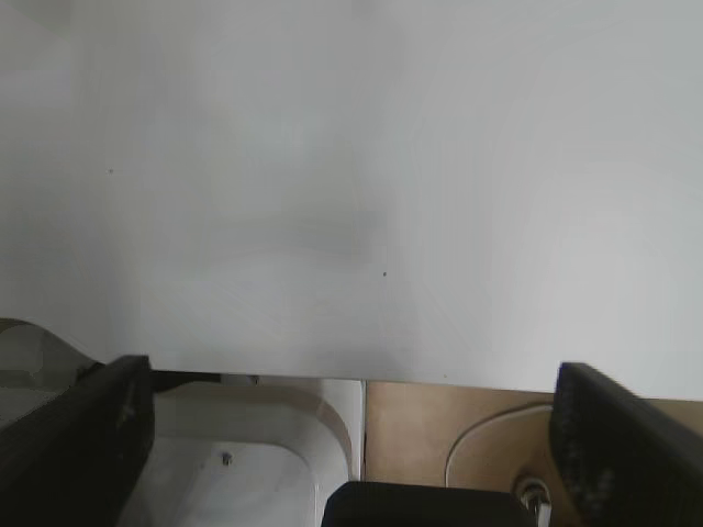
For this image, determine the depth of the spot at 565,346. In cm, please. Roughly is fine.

Looks like 28 cm.

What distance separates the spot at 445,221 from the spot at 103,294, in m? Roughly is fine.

It comes to 0.18 m.

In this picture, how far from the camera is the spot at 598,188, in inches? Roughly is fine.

The camera is 10 in from the spot at 598,188.

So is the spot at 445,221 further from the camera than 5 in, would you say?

yes

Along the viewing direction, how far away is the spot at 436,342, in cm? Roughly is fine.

Estimated at 28 cm.

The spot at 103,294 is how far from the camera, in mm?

The depth is 292 mm.

